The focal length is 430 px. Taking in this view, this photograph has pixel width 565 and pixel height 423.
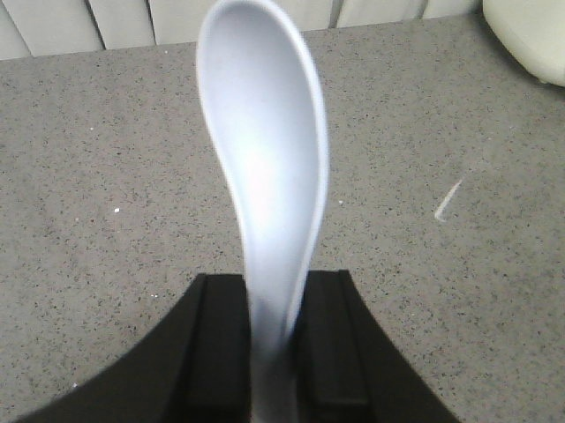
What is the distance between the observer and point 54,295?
1.209 ft

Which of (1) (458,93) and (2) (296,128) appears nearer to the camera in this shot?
(2) (296,128)

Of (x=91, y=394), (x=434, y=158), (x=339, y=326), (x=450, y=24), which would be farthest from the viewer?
(x=450, y=24)

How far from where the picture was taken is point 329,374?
74 millimetres

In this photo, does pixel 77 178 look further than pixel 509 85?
No

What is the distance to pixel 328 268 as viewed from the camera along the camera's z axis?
0.395 meters

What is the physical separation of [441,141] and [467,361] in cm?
23.4

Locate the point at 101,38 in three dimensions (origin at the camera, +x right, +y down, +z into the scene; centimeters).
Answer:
(-20.3, -18.5, 52.2)

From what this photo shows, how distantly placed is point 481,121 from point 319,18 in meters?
0.237

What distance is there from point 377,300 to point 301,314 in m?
0.306

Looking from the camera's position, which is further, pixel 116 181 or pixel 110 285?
pixel 116 181

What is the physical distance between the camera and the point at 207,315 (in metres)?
0.090

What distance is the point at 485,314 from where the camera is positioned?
1.246 feet

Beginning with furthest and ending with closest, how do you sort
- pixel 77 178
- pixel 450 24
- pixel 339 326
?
pixel 450 24, pixel 77 178, pixel 339 326

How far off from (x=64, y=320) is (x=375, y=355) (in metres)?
0.344

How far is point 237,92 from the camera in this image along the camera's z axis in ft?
0.353

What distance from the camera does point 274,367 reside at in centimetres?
10.0

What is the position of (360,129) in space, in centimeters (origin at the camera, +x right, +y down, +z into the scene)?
(9.9, -7.1, 48.7)

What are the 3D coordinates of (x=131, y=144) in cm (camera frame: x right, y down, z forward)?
(-14.8, -5.2, 45.9)

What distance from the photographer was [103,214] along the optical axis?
1.351 feet

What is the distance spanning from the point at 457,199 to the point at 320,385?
41.3 cm

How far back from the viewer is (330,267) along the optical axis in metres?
0.396

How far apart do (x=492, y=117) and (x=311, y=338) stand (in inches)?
19.79
